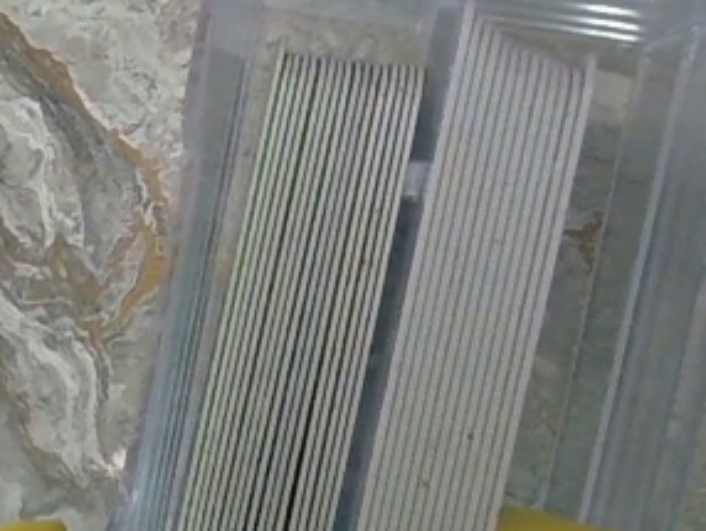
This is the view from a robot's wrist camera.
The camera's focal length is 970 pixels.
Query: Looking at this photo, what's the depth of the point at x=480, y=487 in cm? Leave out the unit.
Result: 9.3
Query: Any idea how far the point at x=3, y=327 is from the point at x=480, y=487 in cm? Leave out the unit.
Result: 12.5
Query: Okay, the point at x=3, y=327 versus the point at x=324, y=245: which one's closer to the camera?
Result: point at x=324, y=245
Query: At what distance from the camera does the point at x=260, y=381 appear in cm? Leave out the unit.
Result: 10.1
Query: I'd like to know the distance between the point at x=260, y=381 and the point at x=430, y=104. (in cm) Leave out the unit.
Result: 3.3
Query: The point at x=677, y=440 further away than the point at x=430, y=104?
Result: yes
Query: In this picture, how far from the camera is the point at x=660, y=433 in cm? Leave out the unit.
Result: 14.5
